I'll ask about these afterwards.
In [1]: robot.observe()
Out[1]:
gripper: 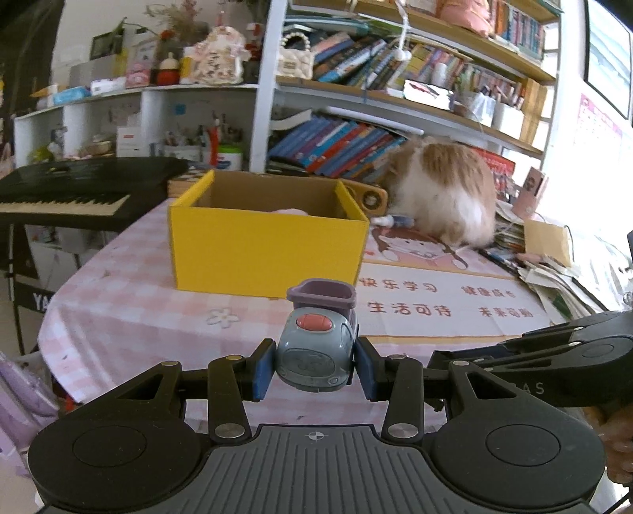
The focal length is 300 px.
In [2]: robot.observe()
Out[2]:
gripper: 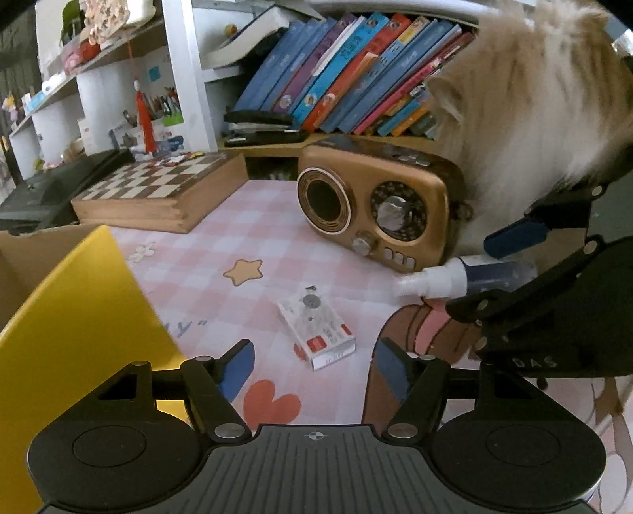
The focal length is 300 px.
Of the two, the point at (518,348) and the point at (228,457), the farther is the point at (518,348).
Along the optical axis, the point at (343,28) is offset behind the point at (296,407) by 14.5 cm.
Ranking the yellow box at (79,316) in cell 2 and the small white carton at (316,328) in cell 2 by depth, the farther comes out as the small white carton.
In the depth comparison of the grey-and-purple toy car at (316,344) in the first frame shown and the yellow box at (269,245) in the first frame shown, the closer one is the grey-and-purple toy car.
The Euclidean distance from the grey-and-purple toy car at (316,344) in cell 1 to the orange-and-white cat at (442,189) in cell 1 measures 58.6 cm.
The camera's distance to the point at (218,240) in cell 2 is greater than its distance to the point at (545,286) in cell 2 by 19.8 cm.
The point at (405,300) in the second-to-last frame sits 42.5 cm from the camera.
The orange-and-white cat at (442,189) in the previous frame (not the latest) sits 59.0 cm from the camera.
